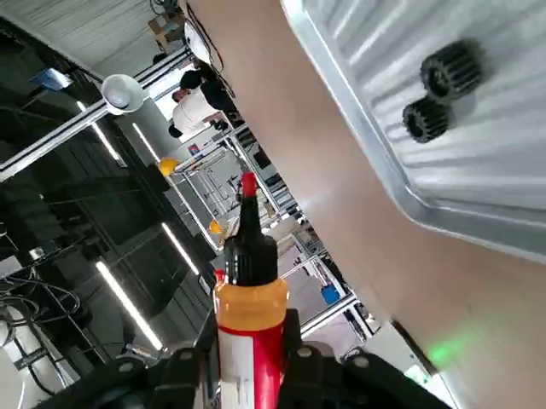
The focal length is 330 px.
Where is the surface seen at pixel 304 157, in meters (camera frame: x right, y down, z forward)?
(0.053, -0.087, 0.586)

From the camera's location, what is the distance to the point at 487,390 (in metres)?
0.382

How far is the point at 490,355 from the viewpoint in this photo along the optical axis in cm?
30.6

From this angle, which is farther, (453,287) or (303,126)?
(303,126)

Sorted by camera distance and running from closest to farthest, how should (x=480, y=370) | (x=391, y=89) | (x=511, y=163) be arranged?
(x=511, y=163)
(x=391, y=89)
(x=480, y=370)

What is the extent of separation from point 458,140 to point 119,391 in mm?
173

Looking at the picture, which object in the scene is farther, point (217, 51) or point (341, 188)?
point (217, 51)

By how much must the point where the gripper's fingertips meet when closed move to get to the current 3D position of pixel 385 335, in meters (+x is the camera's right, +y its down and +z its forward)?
(0.246, 0.222, 0.547)

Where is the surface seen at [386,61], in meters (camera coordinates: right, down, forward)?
(0.060, -0.078, 0.177)

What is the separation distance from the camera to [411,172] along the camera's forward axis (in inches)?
8.96

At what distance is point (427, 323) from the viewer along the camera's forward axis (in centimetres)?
46.2

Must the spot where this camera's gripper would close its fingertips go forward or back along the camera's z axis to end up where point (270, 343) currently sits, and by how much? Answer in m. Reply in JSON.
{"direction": "back", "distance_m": 0.032}

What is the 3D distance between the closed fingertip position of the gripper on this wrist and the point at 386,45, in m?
0.152

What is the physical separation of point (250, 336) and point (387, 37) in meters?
0.153

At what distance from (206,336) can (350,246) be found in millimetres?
604

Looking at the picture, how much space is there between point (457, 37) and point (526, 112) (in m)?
0.038

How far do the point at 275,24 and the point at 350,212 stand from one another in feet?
0.938

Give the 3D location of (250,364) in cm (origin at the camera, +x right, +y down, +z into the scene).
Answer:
(-0.9, 6.0, 12.4)

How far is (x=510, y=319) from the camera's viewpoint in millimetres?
228

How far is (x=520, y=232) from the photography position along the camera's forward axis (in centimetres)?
15.2

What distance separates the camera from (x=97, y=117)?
3.891ft

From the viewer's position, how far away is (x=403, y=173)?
0.238 metres

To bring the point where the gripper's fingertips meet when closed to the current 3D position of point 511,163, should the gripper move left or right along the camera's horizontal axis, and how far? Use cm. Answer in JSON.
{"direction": "right", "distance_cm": 10.8}

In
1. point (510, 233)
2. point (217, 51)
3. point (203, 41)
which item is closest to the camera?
point (510, 233)

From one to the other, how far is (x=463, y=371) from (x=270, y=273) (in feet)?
1.431

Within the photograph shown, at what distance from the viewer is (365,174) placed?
0.334 m

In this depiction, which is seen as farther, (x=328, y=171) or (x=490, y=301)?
(x=328, y=171)
